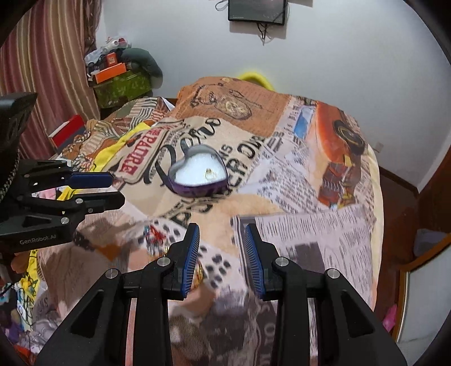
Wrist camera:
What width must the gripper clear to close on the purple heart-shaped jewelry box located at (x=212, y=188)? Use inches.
About 4.0 inches.
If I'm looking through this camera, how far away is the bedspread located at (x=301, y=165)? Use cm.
I'd estimate 38.9 centimeters.
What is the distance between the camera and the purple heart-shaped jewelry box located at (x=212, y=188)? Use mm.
287 millimeters from the camera.
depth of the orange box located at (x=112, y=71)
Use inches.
39.9 inches.
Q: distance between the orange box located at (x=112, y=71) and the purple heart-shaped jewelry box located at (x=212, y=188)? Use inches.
Around 59.0 inches.
